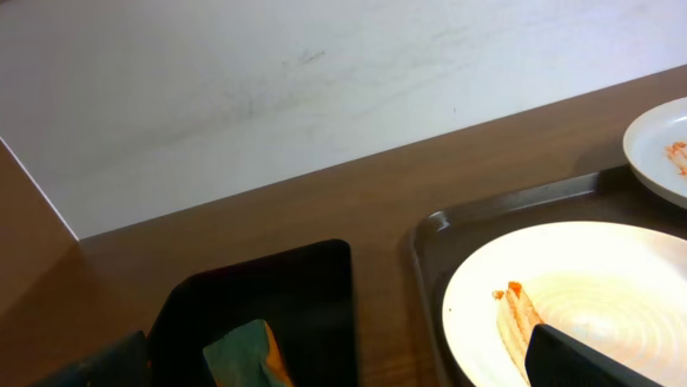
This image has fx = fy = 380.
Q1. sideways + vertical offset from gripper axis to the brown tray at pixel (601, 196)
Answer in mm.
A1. The gripper should go 251 mm right and 75 mm down.

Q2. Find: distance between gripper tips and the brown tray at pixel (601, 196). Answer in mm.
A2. approx 373 mm

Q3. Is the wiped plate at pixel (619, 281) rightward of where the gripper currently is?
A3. yes

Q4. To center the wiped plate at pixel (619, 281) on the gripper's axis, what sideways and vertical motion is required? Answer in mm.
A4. Go 206 mm right and 97 mm down.

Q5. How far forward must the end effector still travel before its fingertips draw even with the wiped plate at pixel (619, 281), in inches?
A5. Around 6.3 in to go.

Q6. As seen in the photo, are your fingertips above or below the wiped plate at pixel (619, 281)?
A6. The fingertips appear below the wiped plate at pixel (619, 281) in the photo.

